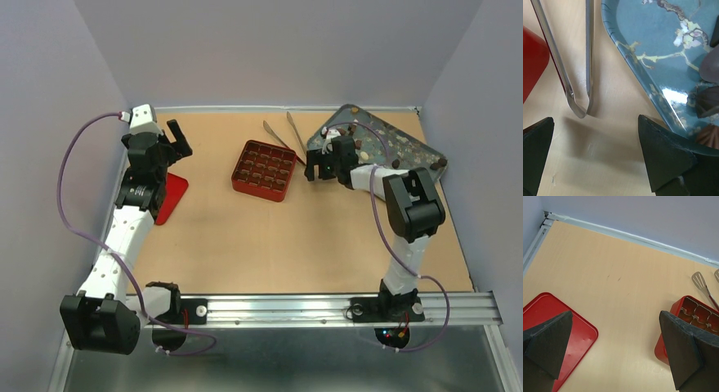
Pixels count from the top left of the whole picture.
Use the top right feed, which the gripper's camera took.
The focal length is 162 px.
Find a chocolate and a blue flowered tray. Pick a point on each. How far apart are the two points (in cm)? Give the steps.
Chocolate: at (712, 100), depth ≈ 11.4 cm
Blue flowered tray: at (654, 44), depth ≈ 14.2 cm
Difference in the image plane ≈ 5.9 cm
Depth difference = 14.2 - 11.4 = 2.8 cm
Straight-line distance = √(difference in the image plane² + depth difference²) = √(5.9² + 2.8²) = 6.5 cm
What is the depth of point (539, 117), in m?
0.17
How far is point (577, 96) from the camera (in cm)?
16.2
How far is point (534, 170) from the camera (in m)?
0.11
